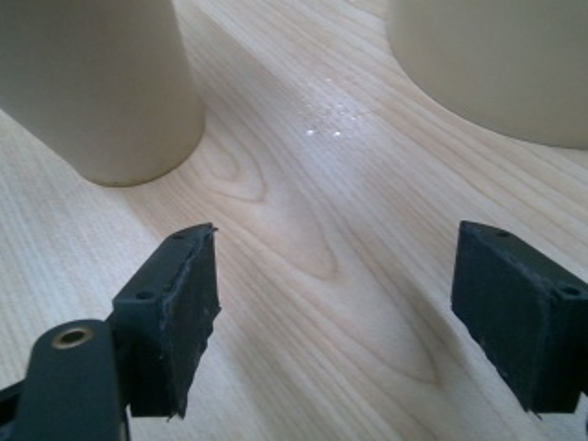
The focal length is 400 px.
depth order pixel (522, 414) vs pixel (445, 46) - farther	Pixel (445, 46).
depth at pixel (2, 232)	14 centimeters.
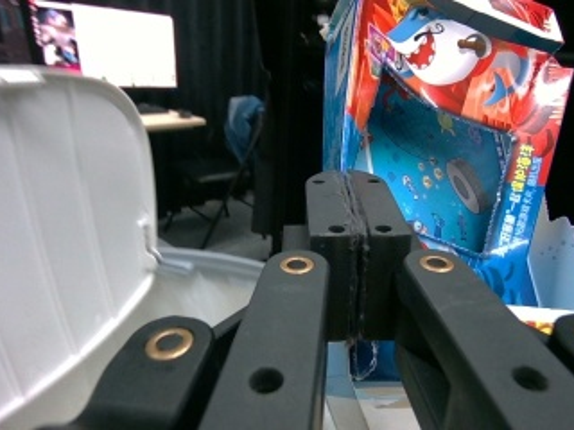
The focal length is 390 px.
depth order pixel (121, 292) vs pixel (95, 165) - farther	Pixel (121, 292).
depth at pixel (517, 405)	5 centimeters.
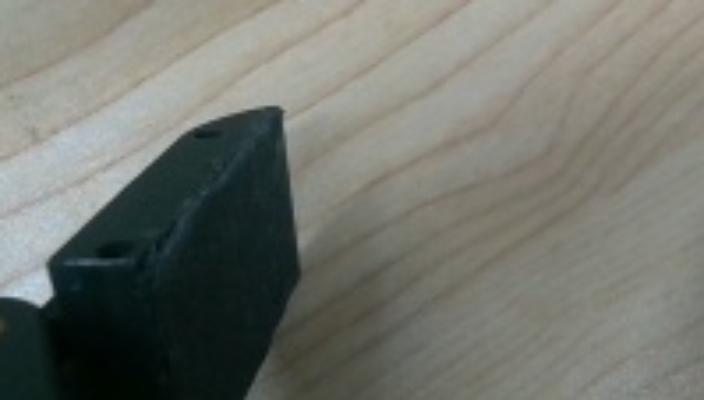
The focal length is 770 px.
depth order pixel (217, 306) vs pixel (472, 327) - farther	Pixel (472, 327).
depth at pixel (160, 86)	12 centimeters.
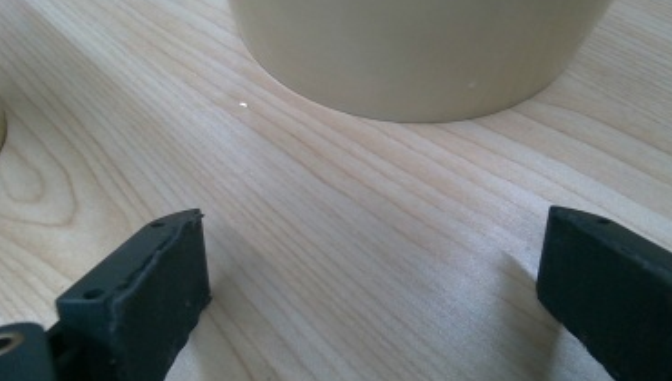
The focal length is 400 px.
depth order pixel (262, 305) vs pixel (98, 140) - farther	Pixel (98, 140).
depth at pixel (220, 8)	15 centimeters.
